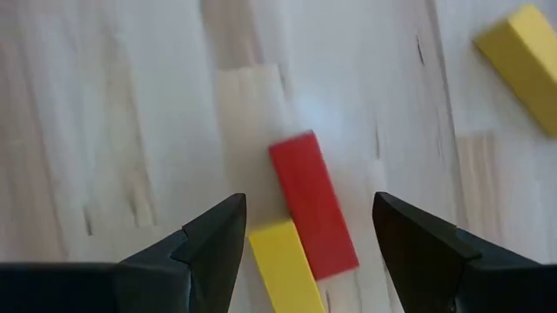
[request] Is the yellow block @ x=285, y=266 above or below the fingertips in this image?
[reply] The yellow block @ x=285, y=266 appears below the fingertips in the image.
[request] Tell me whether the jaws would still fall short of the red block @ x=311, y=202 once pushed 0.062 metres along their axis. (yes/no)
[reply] no
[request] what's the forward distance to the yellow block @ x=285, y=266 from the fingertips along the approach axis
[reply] Something like 0.018 metres.
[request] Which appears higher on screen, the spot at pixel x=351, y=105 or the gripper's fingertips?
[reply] In the picture, the spot at pixel x=351, y=105 appears higher than the gripper's fingertips.
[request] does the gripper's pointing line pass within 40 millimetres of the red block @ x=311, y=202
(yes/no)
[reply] yes
